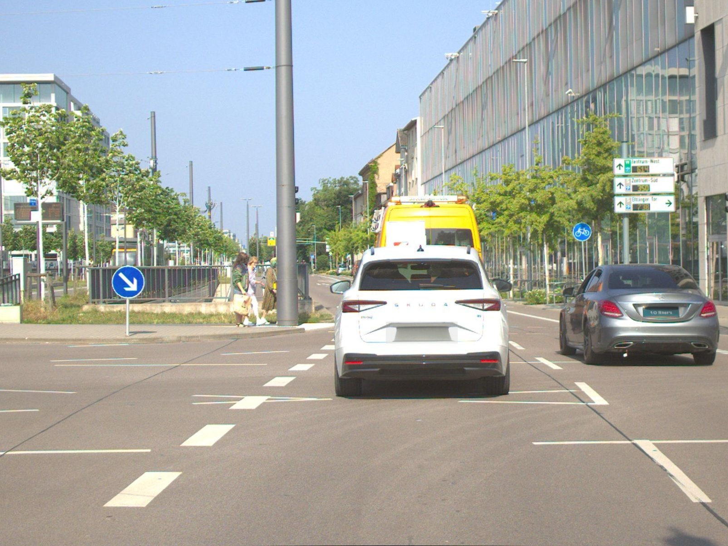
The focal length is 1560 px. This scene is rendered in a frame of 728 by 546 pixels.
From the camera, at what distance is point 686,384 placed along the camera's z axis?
17770mm

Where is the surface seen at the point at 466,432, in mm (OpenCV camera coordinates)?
(851, 1320, 12987)

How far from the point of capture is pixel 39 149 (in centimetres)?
4035

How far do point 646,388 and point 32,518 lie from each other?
31.7ft

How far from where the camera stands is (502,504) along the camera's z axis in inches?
370

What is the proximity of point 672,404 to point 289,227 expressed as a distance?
801 inches

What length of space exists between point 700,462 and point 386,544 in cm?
373

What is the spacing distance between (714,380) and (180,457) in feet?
28.6

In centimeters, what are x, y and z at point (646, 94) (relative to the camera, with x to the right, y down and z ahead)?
(1133, -711, 6239)

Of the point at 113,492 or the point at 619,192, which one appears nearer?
the point at 113,492

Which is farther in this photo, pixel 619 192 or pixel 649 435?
pixel 619 192

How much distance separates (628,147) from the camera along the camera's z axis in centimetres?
5166

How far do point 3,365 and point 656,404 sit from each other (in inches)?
425

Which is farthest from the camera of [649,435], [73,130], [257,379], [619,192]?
[619,192]

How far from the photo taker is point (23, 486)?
10.1 m

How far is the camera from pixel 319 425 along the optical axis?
1358 centimetres

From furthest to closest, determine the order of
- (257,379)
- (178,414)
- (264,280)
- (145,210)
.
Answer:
(145,210) > (264,280) > (257,379) > (178,414)

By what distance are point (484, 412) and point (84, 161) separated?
28.2 m

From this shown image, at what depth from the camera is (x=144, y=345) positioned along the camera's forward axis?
2743 cm

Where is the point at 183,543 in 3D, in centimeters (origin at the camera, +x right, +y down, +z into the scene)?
(-95, 141, 819)

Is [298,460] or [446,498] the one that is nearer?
[446,498]

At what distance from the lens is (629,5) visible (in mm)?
65127

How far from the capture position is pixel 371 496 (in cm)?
979
